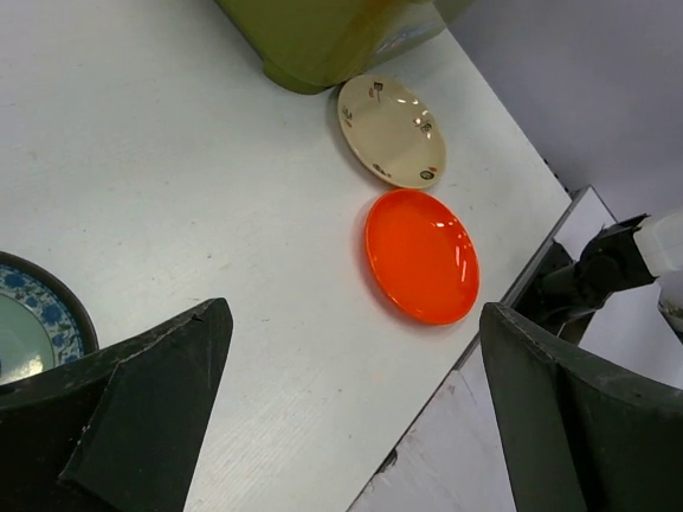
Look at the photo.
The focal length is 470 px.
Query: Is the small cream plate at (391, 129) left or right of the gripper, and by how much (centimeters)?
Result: right 2.8
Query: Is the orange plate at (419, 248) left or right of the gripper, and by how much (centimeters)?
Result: right 5.7
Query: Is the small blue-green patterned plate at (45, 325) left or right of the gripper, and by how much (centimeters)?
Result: left 19.9
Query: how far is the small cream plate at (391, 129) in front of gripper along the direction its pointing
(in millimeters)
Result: 384
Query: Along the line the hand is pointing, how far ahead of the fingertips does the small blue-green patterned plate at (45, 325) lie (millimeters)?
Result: 68
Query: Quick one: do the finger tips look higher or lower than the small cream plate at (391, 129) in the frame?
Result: lower
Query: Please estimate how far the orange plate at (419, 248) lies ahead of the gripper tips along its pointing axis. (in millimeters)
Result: 245
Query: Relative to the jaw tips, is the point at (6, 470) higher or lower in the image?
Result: lower
